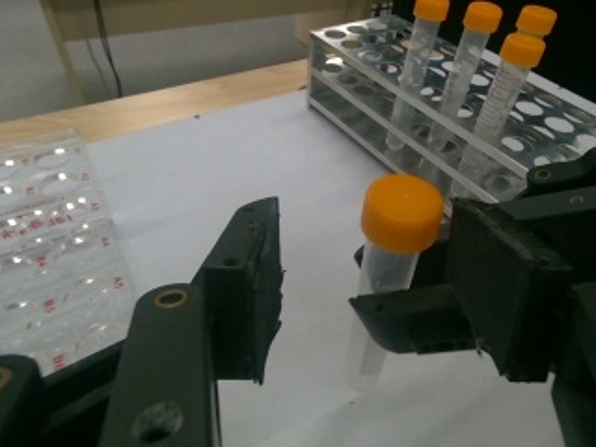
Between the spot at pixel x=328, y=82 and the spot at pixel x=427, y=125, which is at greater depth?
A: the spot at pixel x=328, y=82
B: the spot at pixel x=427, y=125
A: the spot at pixel x=328, y=82
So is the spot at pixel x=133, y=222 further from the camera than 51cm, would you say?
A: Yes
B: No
B: No
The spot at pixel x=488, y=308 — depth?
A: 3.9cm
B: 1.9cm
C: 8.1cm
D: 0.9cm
C: 8.1cm
